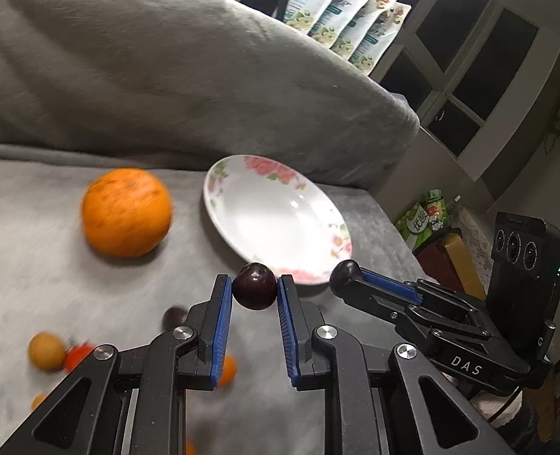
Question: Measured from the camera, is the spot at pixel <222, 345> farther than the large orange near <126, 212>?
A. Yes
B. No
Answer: B

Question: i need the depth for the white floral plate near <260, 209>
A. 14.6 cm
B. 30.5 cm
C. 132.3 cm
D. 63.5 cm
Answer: B

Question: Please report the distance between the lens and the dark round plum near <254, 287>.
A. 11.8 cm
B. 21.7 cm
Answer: A

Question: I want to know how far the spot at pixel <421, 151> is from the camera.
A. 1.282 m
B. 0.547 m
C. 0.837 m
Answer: B

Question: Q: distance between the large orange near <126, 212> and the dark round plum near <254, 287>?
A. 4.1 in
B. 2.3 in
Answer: A

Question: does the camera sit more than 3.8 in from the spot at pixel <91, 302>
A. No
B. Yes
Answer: B

